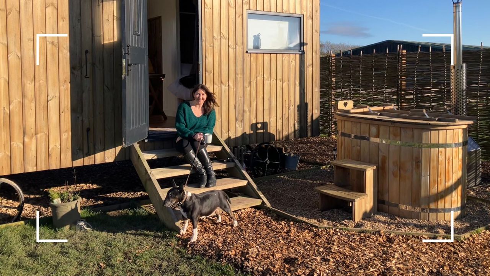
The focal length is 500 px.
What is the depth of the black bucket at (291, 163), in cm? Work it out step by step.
Opposite edges: (292, 154), (292, 171)
True size ~ 30.5 cm
Size in the image = 171 - 154 = 17 px
Depth = focal length * true size / size in the image = 500 * 30.5 / 17 = 897.1 cm
